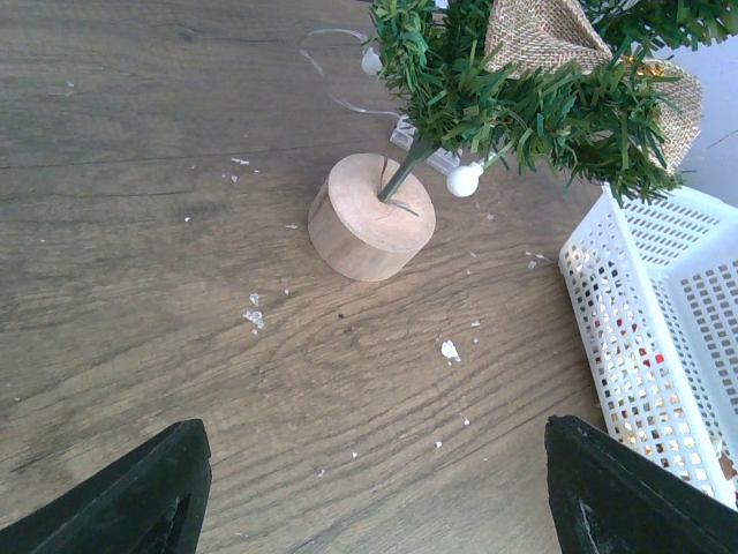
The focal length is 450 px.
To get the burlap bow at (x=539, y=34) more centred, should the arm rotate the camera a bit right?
yes

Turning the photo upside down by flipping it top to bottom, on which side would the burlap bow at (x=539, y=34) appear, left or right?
right

